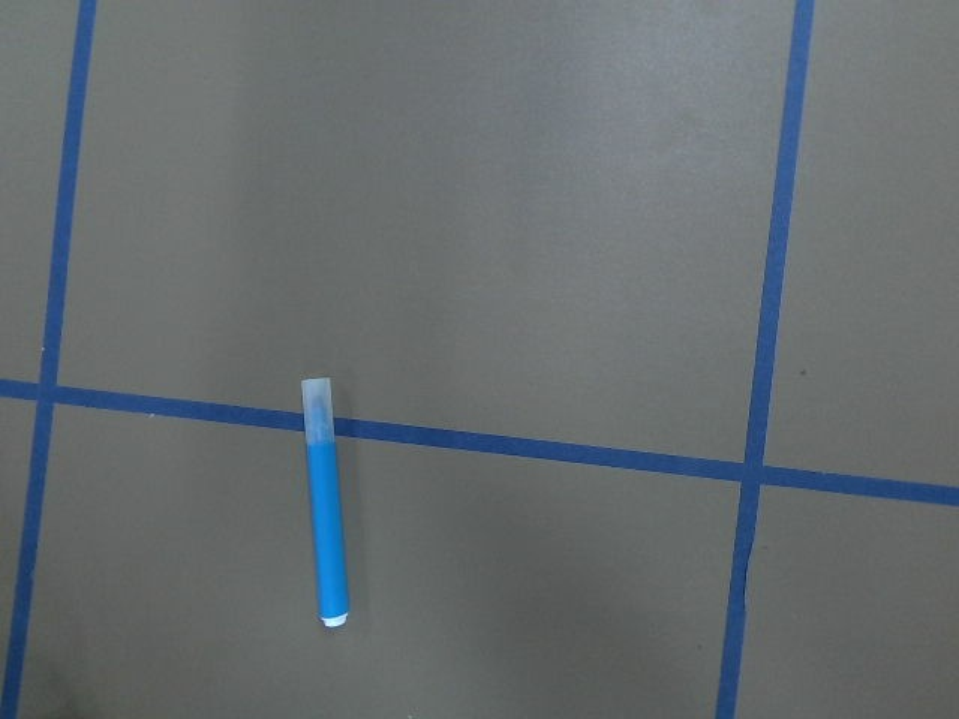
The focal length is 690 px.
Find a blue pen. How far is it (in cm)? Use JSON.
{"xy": [318, 403], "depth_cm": 37.1}
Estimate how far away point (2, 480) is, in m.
0.391
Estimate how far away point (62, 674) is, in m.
0.388
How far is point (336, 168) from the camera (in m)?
0.385
